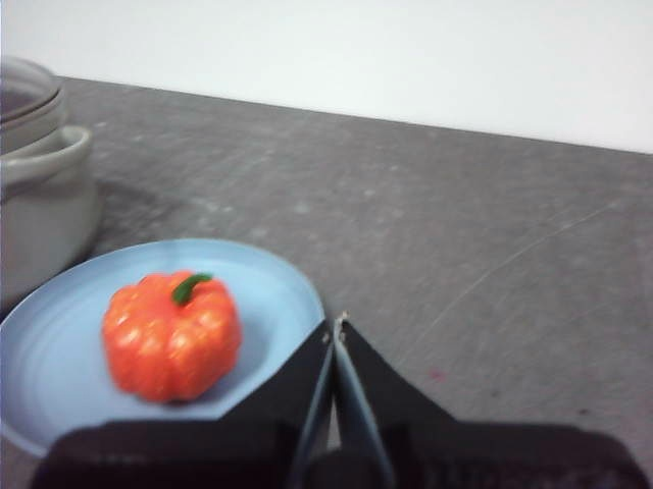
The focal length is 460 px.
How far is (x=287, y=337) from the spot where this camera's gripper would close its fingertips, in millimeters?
193

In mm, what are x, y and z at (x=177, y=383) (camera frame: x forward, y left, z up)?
(248, 85, -76)

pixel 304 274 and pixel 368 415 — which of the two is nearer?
pixel 368 415

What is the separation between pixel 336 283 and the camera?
14.98 inches

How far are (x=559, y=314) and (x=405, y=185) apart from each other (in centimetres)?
23.9

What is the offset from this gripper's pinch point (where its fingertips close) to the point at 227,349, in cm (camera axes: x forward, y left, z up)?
(13.0, 6.2, -3.6)

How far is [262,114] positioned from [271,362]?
524 millimetres

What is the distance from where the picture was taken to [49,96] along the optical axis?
1.034ft

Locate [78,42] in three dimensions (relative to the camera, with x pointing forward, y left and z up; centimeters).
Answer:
(80.7, 44.9, 35.3)

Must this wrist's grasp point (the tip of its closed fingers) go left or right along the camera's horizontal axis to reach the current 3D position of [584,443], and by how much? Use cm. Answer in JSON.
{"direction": "right", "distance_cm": 3.0}

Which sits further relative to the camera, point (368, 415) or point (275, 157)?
point (275, 157)

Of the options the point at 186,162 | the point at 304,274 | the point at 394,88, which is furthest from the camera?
the point at 394,88

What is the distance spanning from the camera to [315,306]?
320mm

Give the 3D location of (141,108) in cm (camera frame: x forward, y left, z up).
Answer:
(71.8, 30.1, 21.0)

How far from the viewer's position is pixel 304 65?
740 millimetres

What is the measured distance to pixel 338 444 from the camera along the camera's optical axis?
24.2cm

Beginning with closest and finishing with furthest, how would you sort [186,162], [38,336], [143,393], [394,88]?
[143,393] < [38,336] < [186,162] < [394,88]

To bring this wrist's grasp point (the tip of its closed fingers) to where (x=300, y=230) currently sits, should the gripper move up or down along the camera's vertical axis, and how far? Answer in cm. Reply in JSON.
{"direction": "up", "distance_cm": 3.8}

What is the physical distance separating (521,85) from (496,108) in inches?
1.84

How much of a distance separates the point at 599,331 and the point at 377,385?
1.058ft

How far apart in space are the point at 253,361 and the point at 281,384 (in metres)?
0.223

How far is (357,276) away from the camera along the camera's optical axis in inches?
15.34

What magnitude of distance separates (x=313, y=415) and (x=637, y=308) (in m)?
0.380

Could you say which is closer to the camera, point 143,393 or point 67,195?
point 143,393

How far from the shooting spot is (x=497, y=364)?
31.6 cm

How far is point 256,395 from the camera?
8.6 centimetres

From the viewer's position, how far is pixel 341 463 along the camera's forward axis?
0.069 meters
